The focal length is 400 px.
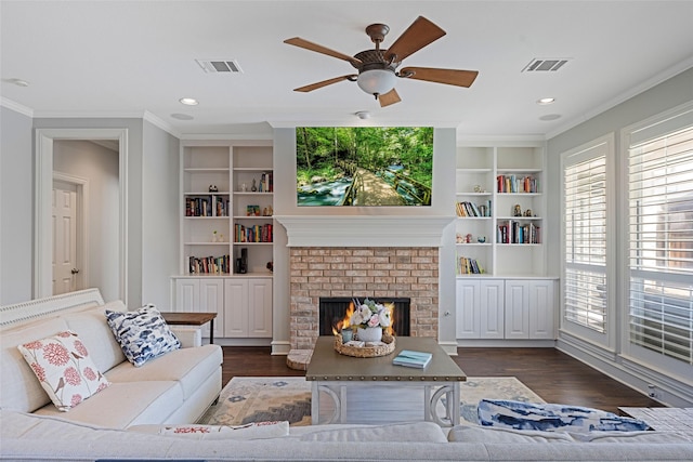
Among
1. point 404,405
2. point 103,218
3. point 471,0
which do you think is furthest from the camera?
point 103,218

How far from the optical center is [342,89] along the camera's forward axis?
11.5 ft

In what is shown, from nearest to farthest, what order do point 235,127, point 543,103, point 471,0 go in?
point 471,0, point 543,103, point 235,127

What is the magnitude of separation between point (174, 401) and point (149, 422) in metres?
0.26

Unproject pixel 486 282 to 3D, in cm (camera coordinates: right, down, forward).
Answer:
(172, 64, 488)

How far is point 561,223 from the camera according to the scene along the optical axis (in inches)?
189

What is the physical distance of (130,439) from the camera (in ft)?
3.51

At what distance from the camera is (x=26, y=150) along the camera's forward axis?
4.11m

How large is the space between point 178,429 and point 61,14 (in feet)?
7.88

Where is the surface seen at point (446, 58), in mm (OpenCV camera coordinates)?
(727, -1249, 2887)

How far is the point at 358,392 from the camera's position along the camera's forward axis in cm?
298

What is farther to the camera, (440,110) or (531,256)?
(531,256)

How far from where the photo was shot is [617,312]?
379 cm

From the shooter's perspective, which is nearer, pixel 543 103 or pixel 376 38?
pixel 376 38

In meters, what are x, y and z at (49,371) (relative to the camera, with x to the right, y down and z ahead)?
(-1.52, 0.72, 2.03)

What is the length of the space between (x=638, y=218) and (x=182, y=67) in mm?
4037

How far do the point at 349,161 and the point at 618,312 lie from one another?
308cm

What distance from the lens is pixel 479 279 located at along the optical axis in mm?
4883

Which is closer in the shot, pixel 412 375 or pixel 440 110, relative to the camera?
pixel 412 375

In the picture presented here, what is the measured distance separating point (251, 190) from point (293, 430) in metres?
4.36

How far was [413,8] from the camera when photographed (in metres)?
2.23

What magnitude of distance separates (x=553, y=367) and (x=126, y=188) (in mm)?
4861

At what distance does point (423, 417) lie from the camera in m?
2.60
